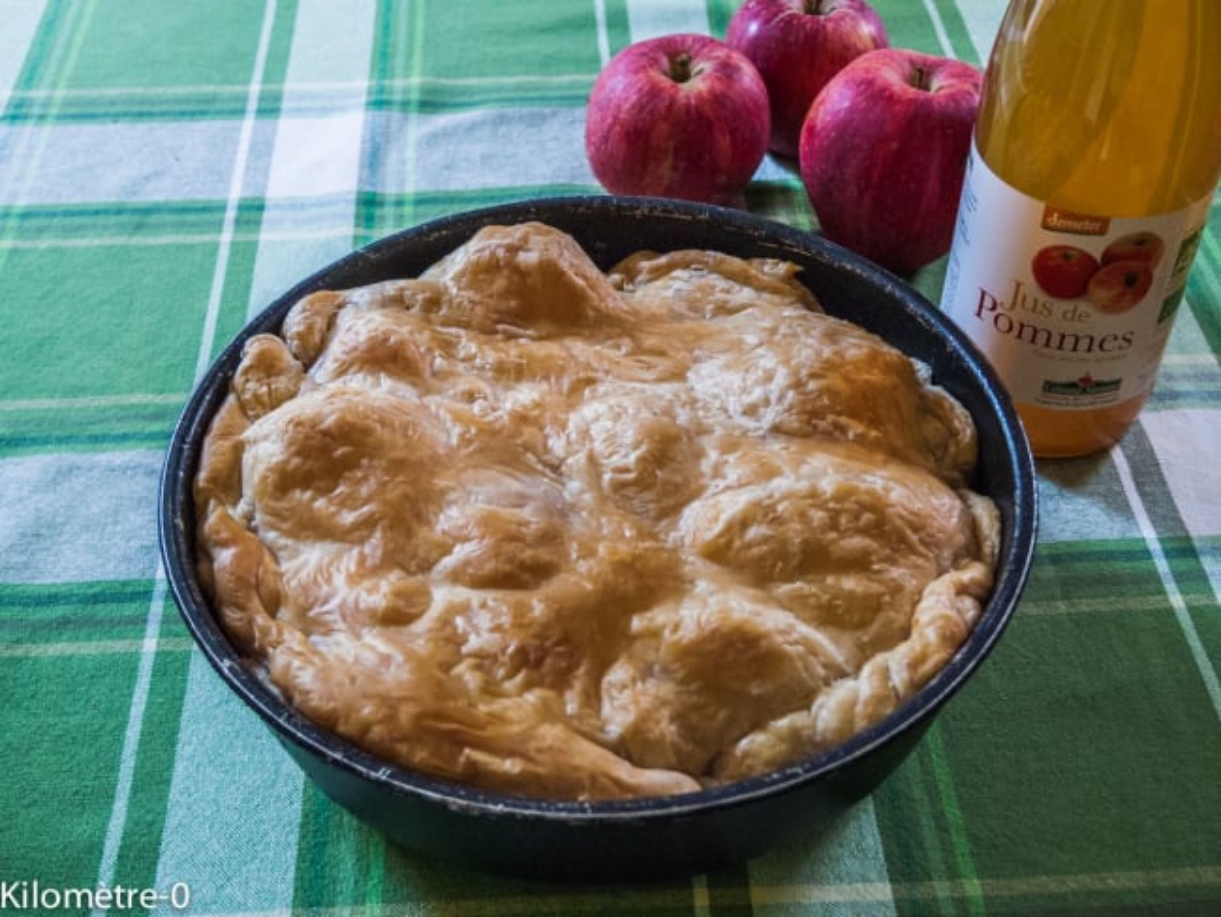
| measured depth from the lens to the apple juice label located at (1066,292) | 0.654 m |
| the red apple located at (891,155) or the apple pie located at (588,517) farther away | the red apple |
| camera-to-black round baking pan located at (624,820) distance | 0.506 m |
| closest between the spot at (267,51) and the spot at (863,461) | the spot at (863,461) |
